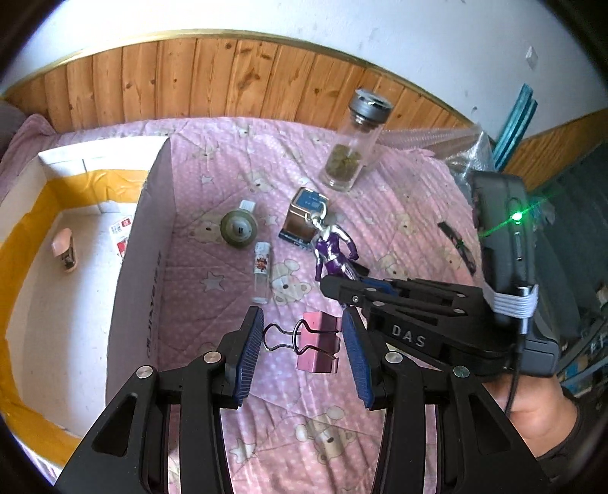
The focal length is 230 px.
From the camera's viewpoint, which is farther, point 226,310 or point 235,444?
point 226,310

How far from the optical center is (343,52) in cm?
40.5

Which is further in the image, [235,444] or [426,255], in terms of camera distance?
[426,255]

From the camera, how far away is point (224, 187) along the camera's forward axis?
0.348 meters

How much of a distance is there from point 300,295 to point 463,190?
29.58 inches

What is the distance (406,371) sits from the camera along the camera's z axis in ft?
0.223

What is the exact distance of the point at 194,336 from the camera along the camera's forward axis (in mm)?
214

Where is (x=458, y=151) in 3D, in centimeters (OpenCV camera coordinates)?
(60.3, -38.8, 69.0)

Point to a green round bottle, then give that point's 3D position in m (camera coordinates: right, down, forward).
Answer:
(238, 228), at (-0.078, -0.030, 0.284)

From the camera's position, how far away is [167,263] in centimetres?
25.1

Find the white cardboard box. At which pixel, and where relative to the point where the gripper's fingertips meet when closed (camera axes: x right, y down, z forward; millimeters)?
(144, 289), offset (-125, -5, 26)

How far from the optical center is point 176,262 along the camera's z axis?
10.03 inches

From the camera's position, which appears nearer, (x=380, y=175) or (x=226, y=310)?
(x=226, y=310)

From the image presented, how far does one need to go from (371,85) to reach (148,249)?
631 millimetres

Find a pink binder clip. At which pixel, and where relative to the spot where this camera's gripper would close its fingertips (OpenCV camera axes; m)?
(317, 347), offset (0.009, 0.016, -0.012)

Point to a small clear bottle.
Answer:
[262,277]

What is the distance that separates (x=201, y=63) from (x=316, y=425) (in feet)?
2.169

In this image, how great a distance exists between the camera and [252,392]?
0.198 metres

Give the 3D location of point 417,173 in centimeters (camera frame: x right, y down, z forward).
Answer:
(33.9, -23.0, 59.7)

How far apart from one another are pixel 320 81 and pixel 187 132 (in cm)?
33.7

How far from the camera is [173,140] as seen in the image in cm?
39.2
